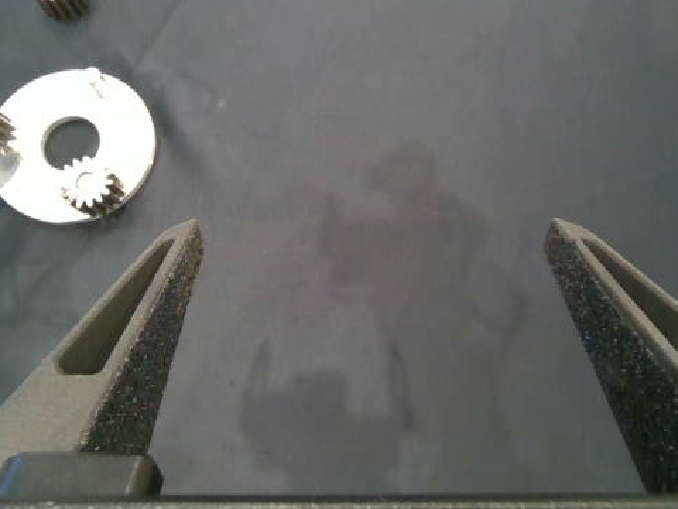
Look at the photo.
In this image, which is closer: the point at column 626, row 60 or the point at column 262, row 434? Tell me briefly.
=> The point at column 262, row 434, by the look of it.
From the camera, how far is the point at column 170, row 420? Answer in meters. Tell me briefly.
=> 0.345 meters.
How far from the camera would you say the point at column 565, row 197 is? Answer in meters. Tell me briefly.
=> Around 0.401 meters.
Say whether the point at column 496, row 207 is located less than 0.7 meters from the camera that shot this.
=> yep
